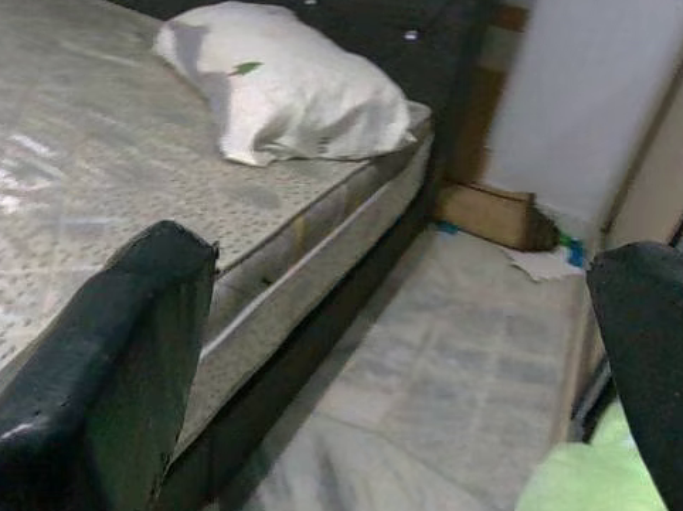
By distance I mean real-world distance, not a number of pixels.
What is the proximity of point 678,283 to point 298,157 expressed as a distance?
92.2cm

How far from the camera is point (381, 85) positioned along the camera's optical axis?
100.2 centimetres

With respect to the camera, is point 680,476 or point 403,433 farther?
point 403,433

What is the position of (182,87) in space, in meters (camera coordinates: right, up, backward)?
(-0.316, 0.337, -1.159)

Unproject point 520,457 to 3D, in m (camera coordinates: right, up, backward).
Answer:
(0.314, -0.352, -1.027)

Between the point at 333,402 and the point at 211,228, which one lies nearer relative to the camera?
the point at 211,228

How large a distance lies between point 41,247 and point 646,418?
2.325ft

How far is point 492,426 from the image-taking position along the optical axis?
1074mm

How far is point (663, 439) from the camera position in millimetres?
82

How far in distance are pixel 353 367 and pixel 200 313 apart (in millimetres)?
1062

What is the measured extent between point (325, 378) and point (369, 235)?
11.01 inches

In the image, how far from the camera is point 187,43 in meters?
1.12

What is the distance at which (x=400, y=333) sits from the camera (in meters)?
1.24

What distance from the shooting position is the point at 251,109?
3.015 ft

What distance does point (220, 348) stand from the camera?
2.284ft

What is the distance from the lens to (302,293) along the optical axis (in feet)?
2.95

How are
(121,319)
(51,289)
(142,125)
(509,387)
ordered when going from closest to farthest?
(121,319), (51,289), (142,125), (509,387)

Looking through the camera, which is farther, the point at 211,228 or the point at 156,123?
the point at 156,123

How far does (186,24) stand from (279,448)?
0.82 meters

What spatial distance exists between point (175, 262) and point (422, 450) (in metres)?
1.00

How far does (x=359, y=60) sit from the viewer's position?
1.04m

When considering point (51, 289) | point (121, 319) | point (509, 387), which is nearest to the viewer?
point (121, 319)

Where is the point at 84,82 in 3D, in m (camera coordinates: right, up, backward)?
(-0.482, 0.326, -1.097)
